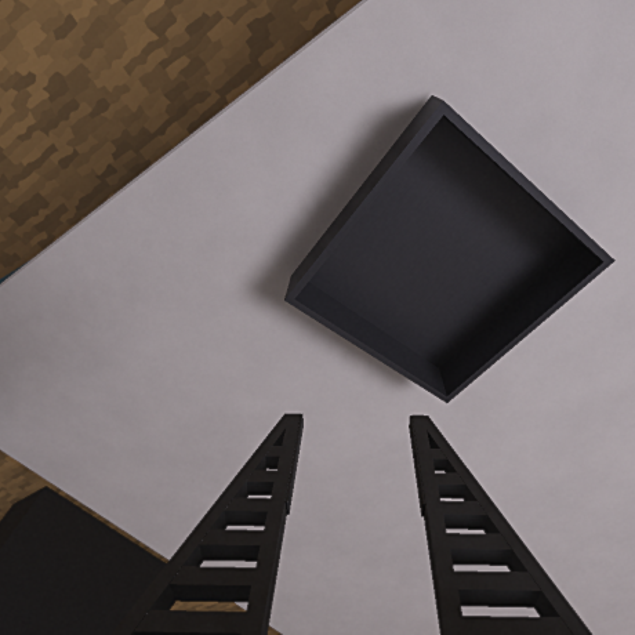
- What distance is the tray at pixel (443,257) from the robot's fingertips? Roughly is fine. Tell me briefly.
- Around 24 cm, I'd say.
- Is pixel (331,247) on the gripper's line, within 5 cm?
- yes
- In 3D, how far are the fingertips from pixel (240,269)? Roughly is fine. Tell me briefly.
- 26 cm away.
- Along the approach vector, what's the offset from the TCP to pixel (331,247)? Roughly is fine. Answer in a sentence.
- Pixel (331,247) is 19 cm ahead.
